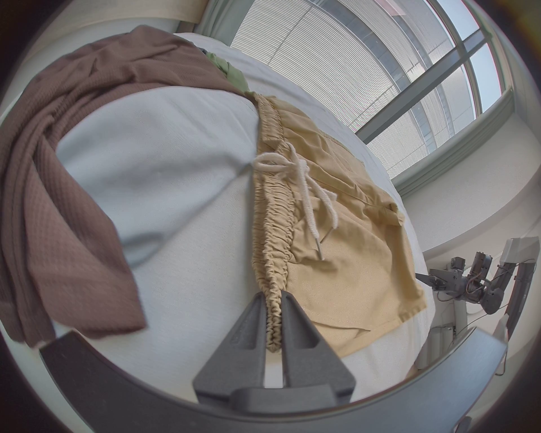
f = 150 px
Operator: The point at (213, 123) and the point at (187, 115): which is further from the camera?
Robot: the point at (213, 123)
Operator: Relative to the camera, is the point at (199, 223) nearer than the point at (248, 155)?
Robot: yes
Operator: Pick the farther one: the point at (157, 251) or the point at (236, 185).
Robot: the point at (236, 185)
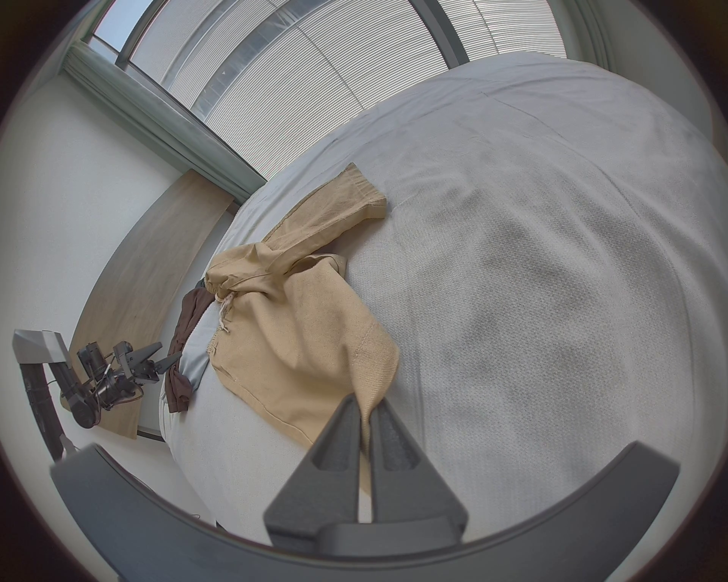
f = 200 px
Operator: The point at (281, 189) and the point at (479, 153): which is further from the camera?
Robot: the point at (281, 189)
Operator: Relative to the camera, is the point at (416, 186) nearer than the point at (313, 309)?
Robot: no
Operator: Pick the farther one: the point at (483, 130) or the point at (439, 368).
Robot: the point at (483, 130)
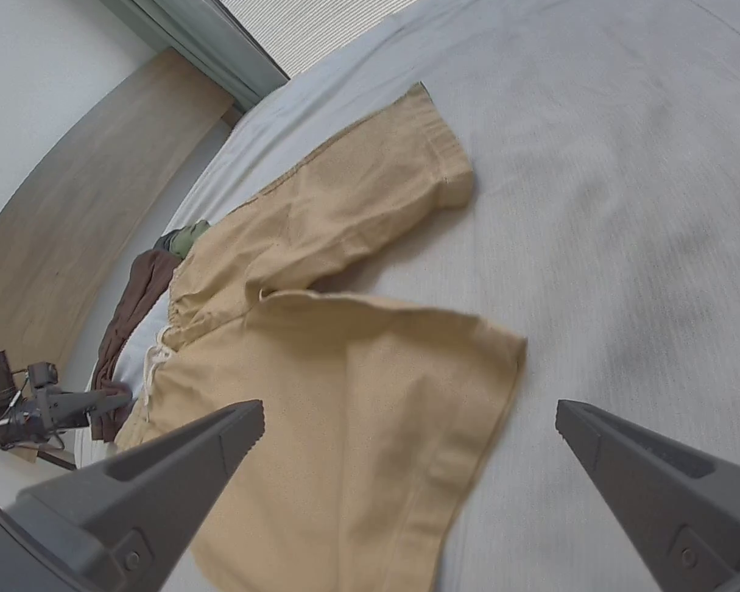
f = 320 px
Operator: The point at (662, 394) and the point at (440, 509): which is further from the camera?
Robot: the point at (440, 509)
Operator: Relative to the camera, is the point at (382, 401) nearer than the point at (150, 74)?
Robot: yes
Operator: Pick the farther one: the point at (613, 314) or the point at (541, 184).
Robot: the point at (541, 184)
